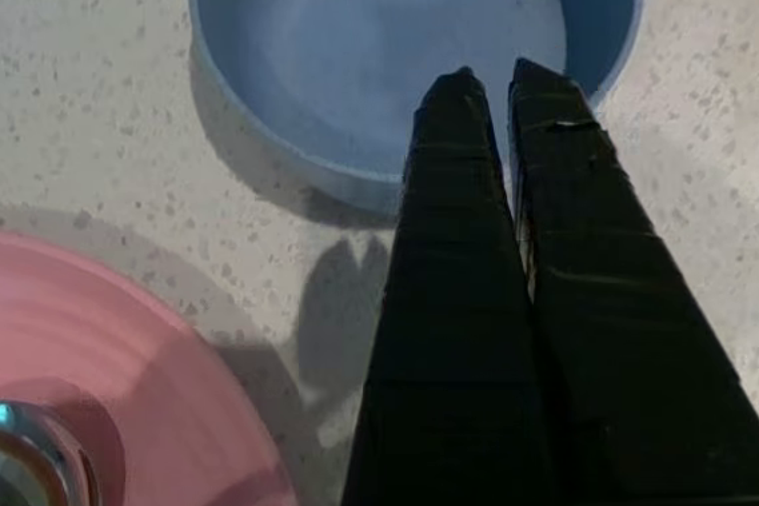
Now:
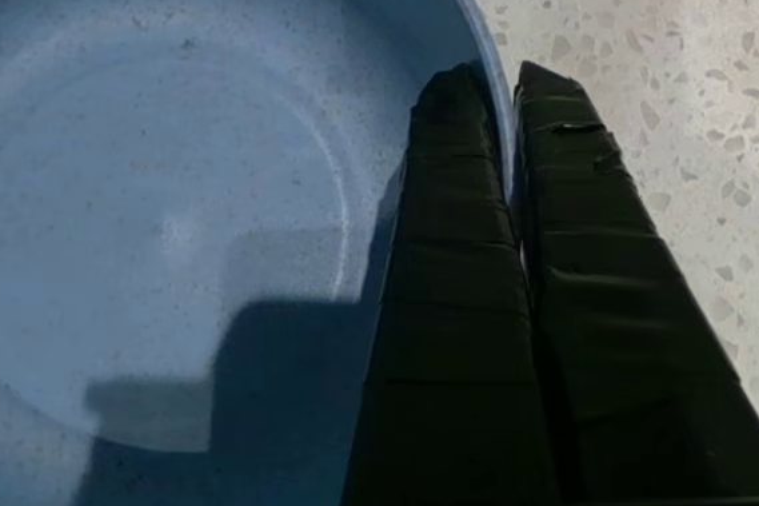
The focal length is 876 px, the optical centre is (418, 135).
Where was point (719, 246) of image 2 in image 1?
[687, 162]
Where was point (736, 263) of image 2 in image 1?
[695, 174]
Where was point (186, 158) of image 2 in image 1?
[366, 53]
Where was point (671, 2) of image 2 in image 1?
[676, 7]
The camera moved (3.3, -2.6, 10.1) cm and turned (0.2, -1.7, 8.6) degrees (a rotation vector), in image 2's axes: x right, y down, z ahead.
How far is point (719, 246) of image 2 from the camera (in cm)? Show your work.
In image 1: (687, 162)
Lens distortion: small
Corrected for the turn = (687, 162) rotated by (-0.2, 1.7, -8.6) degrees = (717, 122)
Parallax in y = 122 - 246 = -124 px
Pixels from centre = 122 - 135 = -13 px
Depth = (focal length · move down - pixels from centre · move ahead) / parallax = (876 · (-2.6) - (-13) · 10.1) / (-124) = (-2277.6 - (-131.3)) / (-124) = -2146.3 / (-124) = 17.3 cm
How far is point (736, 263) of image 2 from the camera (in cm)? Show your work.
In image 1: (695, 174)
Lens distortion: small
Corrected for the turn = (695, 174) rotated by (-0.2, 1.7, -8.6) degrees = (727, 133)
Parallax in y = 133 - 263 = -130 px
Pixels from centre = 133 - 135 = -2 px
Depth = (focal length · move down - pixels from centre · move ahead) / parallax = (876 · (-2.6) - (-2) · 10.1) / (-130) = (-2277.6 - (-20.2)) / (-130) = -2257.4 / (-130) = 17.4 cm
